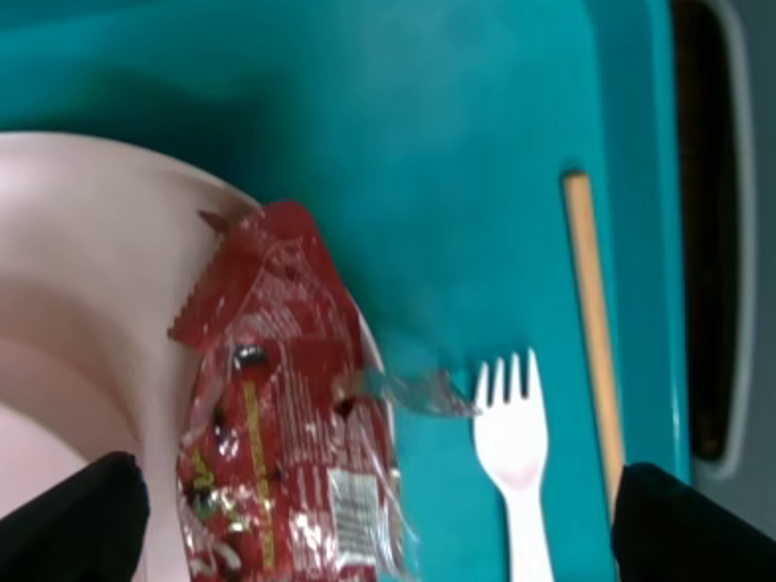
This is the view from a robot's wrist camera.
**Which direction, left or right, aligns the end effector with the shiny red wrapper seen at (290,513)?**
I'm going with left.

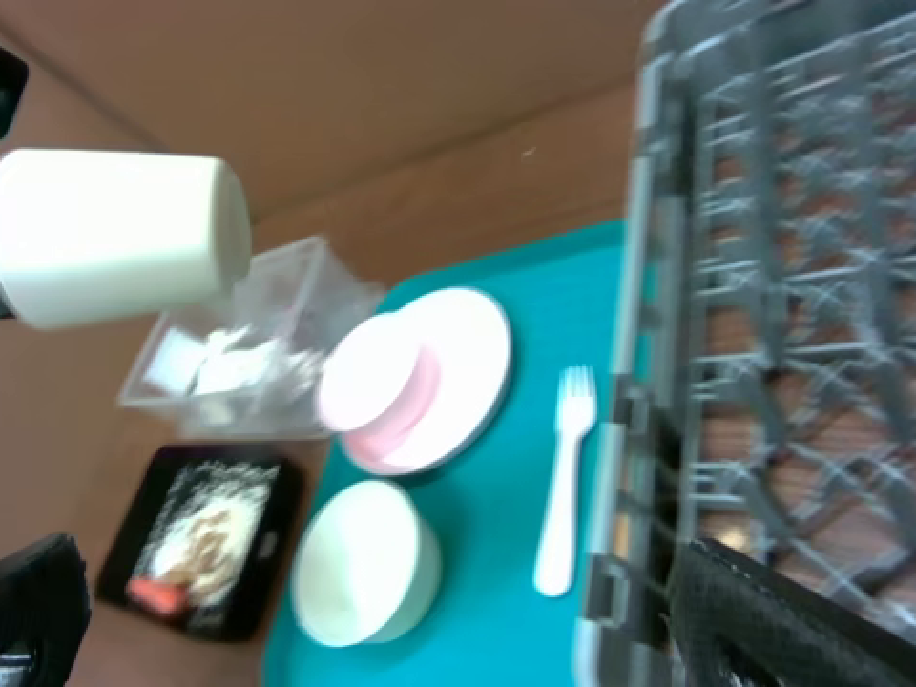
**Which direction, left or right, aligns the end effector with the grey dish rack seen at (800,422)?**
I'm going with right.

